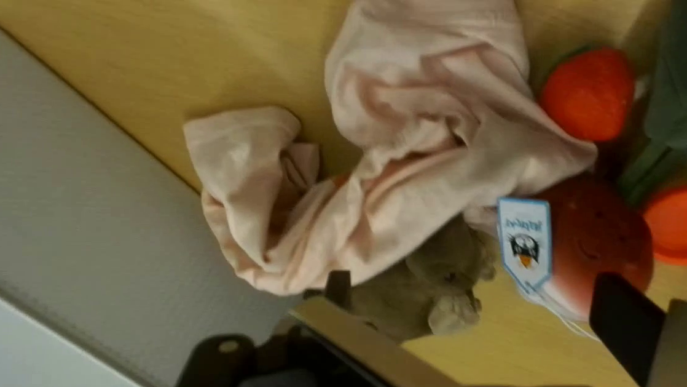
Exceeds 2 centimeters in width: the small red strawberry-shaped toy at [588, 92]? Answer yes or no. Yes
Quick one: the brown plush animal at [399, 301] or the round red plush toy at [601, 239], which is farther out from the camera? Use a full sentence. Out of the round red plush toy at [601, 239] and the brown plush animal at [399, 301], the one further from the camera is the brown plush animal.
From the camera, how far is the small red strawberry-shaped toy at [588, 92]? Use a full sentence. Measured from the camera, the small red strawberry-shaped toy at [588, 92] is 22.0 centimeters away.
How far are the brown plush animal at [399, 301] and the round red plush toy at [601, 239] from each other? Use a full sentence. The straight-line distance between the brown plush animal at [399, 301] and the round red plush toy at [601, 239] is 13.9 centimeters.
